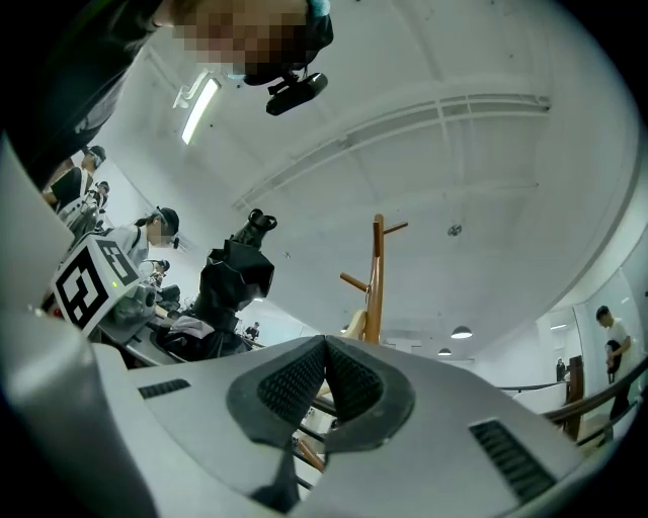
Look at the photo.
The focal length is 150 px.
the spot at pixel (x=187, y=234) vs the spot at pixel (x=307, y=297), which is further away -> Probably the spot at pixel (x=307, y=297).
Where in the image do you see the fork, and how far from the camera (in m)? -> I don't see a fork.
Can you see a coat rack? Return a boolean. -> true
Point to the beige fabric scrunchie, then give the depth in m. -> There isn't a beige fabric scrunchie in this view.
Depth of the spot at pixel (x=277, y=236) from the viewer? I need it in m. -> About 3.92 m.
